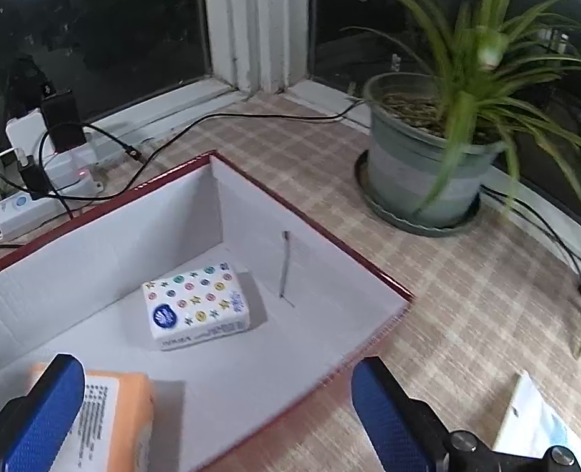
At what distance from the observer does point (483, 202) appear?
437 mm

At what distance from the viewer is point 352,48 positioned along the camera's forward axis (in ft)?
1.696

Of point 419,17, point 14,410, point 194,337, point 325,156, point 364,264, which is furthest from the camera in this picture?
point 325,156

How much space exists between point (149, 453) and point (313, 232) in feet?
0.598

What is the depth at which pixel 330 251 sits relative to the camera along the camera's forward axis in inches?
9.37

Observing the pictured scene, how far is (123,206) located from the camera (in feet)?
0.827

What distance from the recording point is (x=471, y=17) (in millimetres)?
274

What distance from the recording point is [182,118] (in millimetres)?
530

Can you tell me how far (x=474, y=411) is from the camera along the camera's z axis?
25.6 cm

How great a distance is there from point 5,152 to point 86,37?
0.193 meters

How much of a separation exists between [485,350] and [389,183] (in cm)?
18.1

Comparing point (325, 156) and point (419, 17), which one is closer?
point (419, 17)

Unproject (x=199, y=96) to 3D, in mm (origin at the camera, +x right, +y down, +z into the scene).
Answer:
(-133, -216, 556)

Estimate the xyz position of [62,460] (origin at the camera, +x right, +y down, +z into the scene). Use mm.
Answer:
(-124, 129, 164)

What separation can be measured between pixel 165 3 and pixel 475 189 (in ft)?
1.523

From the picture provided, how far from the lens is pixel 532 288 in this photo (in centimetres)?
34.7

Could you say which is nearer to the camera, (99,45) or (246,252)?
(246,252)

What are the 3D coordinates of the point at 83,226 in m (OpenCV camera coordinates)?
(-0.138, -0.008, 0.234)

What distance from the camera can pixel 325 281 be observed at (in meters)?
0.257

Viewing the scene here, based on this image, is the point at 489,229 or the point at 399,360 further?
the point at 489,229

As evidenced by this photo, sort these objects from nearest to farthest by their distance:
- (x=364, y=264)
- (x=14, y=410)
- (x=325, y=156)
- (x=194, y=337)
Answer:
(x=14, y=410)
(x=364, y=264)
(x=194, y=337)
(x=325, y=156)

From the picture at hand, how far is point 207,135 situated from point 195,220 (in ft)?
0.755

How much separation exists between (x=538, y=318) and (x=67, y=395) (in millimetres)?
390
